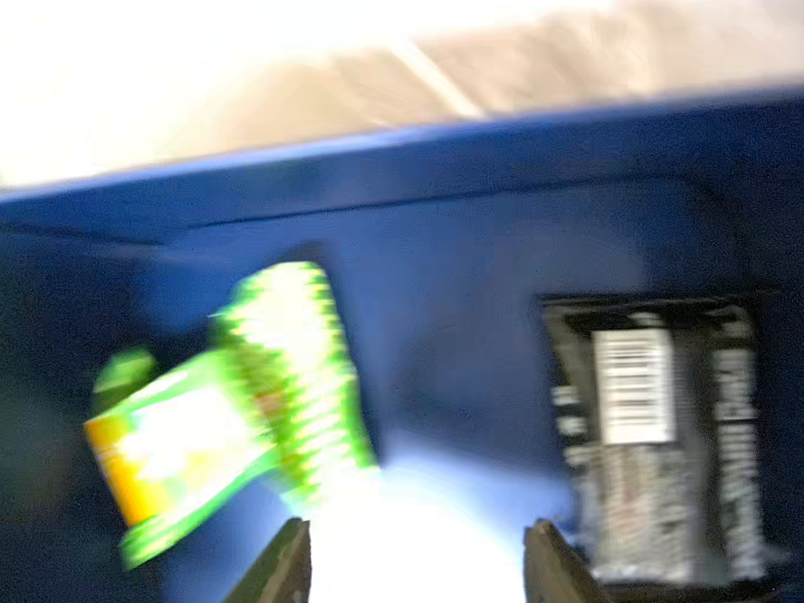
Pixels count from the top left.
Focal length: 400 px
- In a horizontally flipped copy of this image, which side of the green packet near [248, 411] would the black packet near [655, 361] be on, right or left?
= left
- Suppose the camera faces due south. Is the green packet near [248, 411] on the east or west side of the black packet near [655, 361]?
= east
